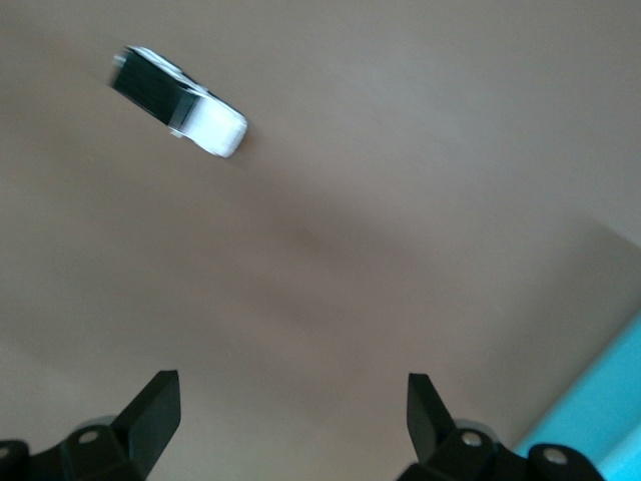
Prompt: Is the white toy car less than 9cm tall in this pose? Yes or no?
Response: yes

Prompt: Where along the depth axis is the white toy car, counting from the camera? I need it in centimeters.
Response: 36.5

